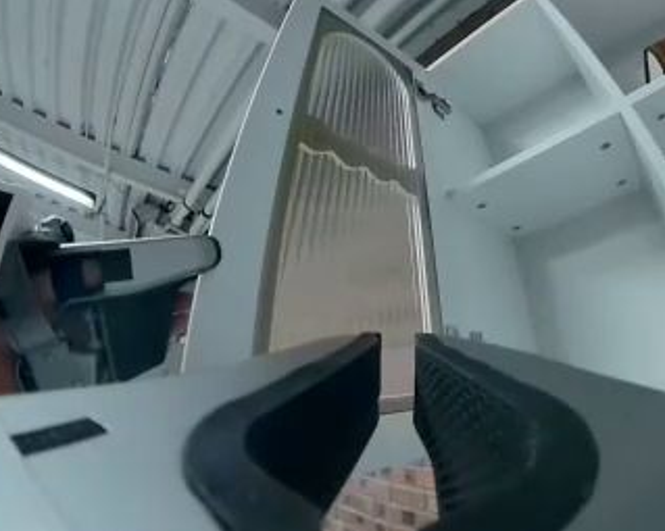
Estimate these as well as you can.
Query: I need to know if pixel <259, 294> is closer than 110 millimeters to the camera. Write 1 for yes and 0 for no.
Result: 0
Query: Estimate how far from the lens the door seen at <351, 215> is. In mm, please.
Result: 326 millimeters.
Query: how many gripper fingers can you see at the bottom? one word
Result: Two
Query: Estimate the true distance between pixel <257, 315> and the door seen at <351, 215>. In mm, please.
Result: 141 millimeters.
Query: I'd like to know which is nearer the camera: pixel <257, 315> or pixel <505, 84>.
Result: Pixel <257, 315>.
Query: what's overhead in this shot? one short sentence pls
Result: A pale corrugated ceiling with exposed beams and pipes.
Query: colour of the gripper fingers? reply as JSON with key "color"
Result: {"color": "black"}
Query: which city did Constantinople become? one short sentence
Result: Constantinople became the city now called Istanbul.
